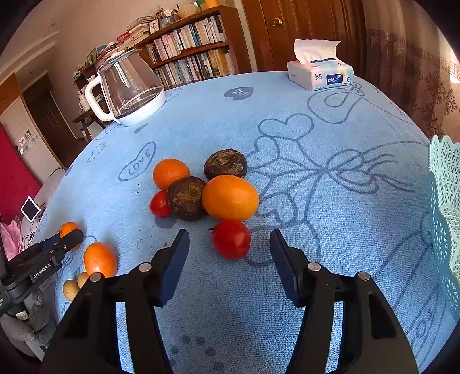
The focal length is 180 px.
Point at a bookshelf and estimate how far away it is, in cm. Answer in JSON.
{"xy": [233, 46], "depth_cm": 85.3}
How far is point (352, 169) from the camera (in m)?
0.15
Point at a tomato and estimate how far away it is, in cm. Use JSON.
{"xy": [230, 235], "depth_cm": 11.7}
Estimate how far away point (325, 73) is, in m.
0.25
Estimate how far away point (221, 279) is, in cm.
11.9
